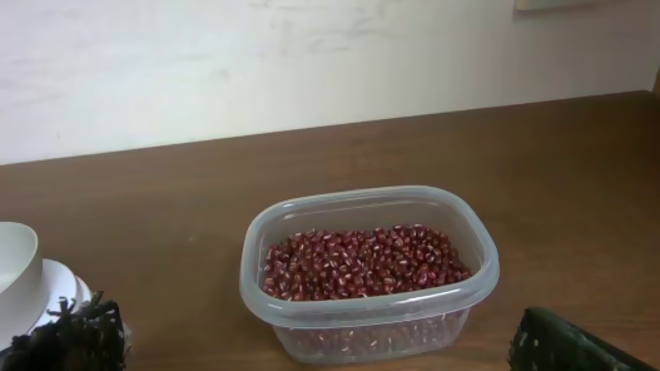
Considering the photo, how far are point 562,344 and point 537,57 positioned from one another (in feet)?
2.028

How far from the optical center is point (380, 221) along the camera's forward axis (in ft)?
1.058

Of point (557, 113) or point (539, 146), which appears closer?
point (539, 146)

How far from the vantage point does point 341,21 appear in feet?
1.788

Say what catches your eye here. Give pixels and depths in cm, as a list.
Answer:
- beans [363,261]: 29.4 cm
- white wall [239,36]: 54.5 cm

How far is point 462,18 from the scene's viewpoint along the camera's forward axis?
1.820ft

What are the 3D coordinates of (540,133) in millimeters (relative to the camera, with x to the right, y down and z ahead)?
(281, -69, 543)

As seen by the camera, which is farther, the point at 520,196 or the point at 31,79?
the point at 31,79

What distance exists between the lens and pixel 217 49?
1.807ft

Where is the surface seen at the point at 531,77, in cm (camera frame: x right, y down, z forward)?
(30.4, -16.4, 61.1)

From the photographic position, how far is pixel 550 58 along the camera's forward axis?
1.961 feet

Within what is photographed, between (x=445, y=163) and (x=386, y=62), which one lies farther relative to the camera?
(x=386, y=62)

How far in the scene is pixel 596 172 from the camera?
0.451 meters

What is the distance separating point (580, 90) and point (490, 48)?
17.4cm

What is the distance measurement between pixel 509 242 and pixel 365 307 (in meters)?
0.201

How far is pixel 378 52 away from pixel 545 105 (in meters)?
0.273

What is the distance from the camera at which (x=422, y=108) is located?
24.52 inches

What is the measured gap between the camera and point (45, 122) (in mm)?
582
